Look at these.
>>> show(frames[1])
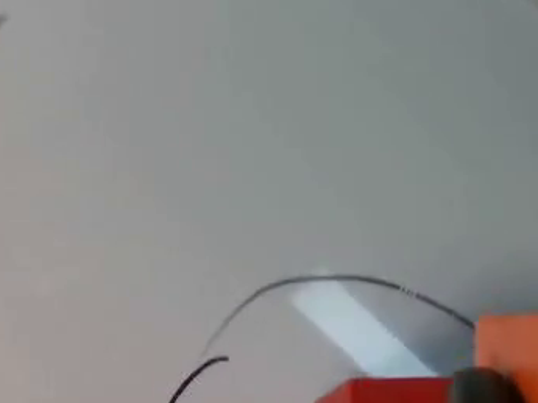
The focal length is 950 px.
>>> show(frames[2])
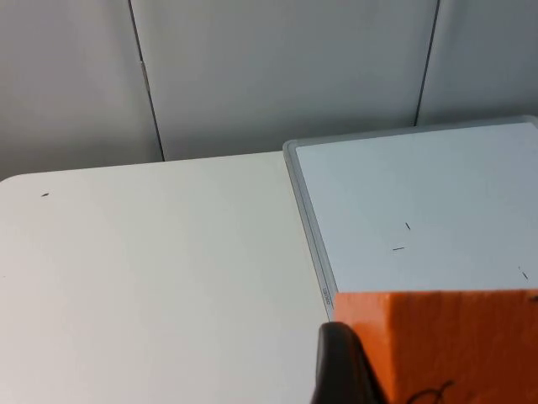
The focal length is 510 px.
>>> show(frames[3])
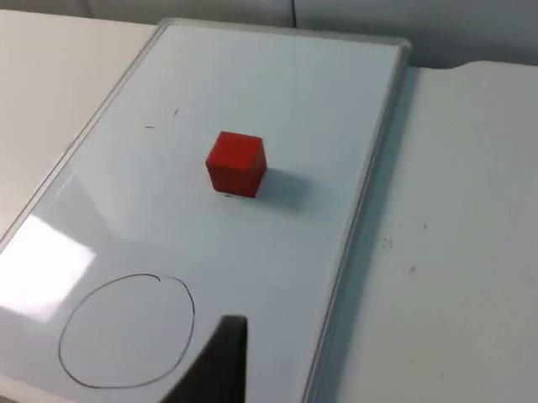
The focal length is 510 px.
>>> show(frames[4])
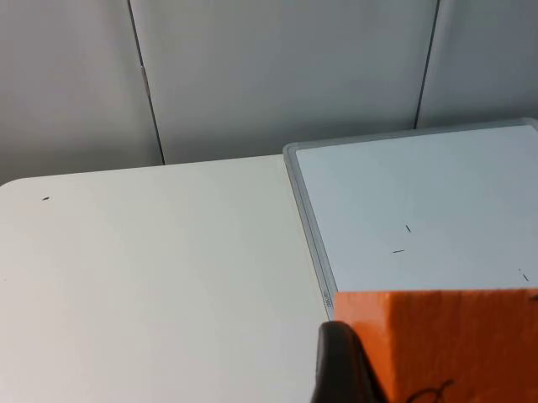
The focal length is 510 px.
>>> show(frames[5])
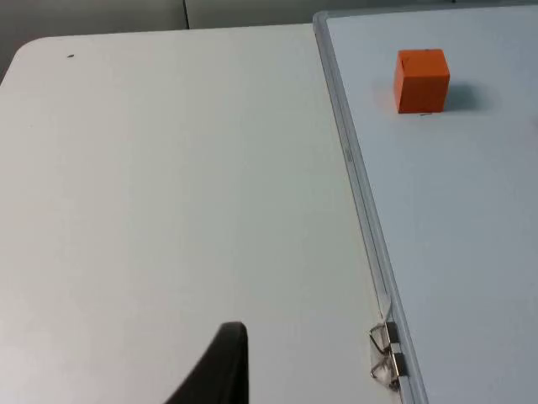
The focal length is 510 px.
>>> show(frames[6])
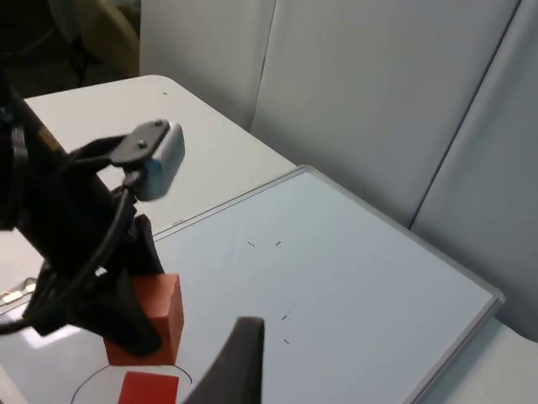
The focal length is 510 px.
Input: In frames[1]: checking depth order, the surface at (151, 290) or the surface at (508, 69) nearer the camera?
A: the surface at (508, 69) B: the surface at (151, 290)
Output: B
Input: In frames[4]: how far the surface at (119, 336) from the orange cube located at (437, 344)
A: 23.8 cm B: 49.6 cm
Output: B
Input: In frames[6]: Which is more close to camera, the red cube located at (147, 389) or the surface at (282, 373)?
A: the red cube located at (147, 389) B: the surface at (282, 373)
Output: A
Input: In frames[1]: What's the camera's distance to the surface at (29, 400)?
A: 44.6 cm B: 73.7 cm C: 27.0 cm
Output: C
